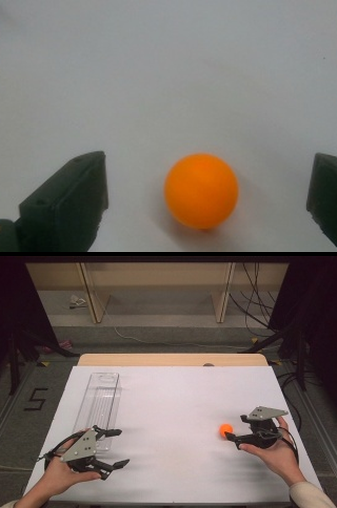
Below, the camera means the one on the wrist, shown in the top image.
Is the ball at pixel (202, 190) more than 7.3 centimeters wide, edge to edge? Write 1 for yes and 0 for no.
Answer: 0
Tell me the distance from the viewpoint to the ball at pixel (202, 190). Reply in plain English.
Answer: The ball at pixel (202, 190) lies at roughly 13.5 centimeters from the camera.
